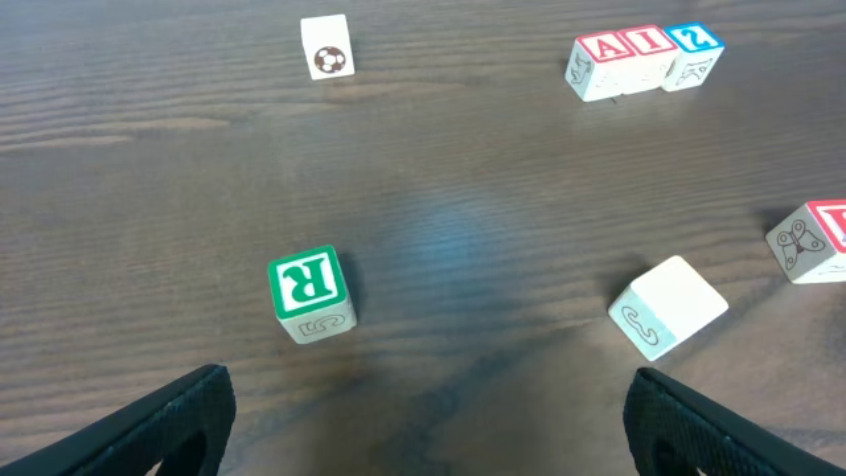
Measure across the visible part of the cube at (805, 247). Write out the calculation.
Real size ~ 4.0 cm
Endpoints: (805, 204), (805, 283)
Size in the image = 283 - 204 = 79 px
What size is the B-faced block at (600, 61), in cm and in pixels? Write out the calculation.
Real size ~ 4.7 cm
Endpoints: (586, 101), (612, 32)
Size in the image = sqrt((612 - 586)**2 + (101 - 32)**2) = 74 px
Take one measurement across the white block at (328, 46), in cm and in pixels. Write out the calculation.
Real size ~ 3.0 cm
Endpoints: (305, 50), (349, 44)
Size in the image = sqrt((349 - 305)**2 + (50 - 44)**2) = 44 px
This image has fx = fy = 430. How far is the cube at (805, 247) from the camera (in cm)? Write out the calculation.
Distance = focal length * real size / size in the image = 430 * 4.0 / 79 = 21.8 cm
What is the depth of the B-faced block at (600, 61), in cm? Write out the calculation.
Distance = focal length * real size / size in the image = 430 * 4.7 / 74 = 27.3 cm
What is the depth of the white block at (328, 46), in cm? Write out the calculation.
Distance = focal length * real size / size in the image = 430 * 3.0 / 44 = 29.3 cm
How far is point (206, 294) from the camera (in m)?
0.214
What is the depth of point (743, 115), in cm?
28.3
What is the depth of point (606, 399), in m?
0.186
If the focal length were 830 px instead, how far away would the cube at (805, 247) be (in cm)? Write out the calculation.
Distance = focal length * real size / size in the image = 830 * 4.0 / 79 = 42.0 cm
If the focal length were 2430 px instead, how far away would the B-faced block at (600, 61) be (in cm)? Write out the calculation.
Distance = focal length * real size / size in the image = 2430 * 4.7 / 74 = 154.3 cm
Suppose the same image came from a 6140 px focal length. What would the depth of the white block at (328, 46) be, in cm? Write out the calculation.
Distance = focal length * real size / size in the image = 6140 * 3.0 / 44 = 418.6 cm
